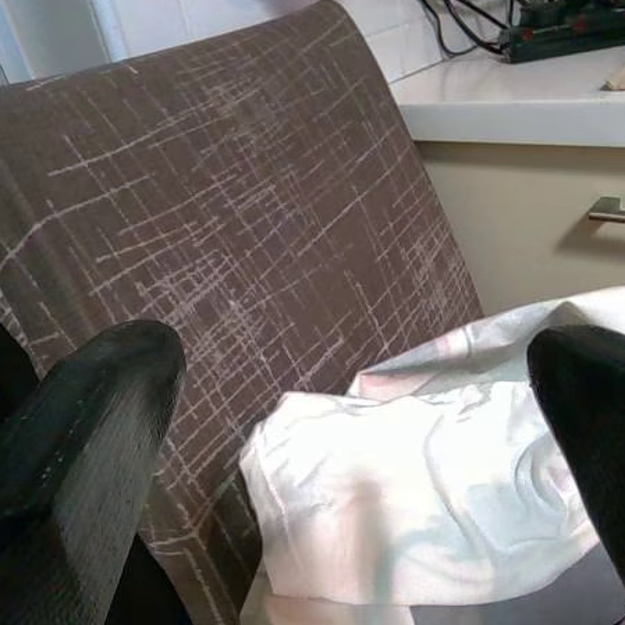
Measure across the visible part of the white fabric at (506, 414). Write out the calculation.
Real span ≈ 15.2 cm
Edge pixels: (483, 320), (549, 582)
Span in the image = √((549 - 483)² + (582 - 320)²) = 270 px
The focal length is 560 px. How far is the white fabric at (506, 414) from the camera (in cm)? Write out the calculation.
Depth = focal length · real span / span in the image = 560 · 15.2 / 270 = 31.5 cm
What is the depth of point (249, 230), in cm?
38.7
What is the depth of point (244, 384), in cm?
37.2
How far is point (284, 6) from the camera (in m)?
0.496
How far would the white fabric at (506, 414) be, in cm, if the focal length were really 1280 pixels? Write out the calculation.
Depth = focal length · real span / span in the image = 1280 · 15.2 / 270 = 72.1 cm
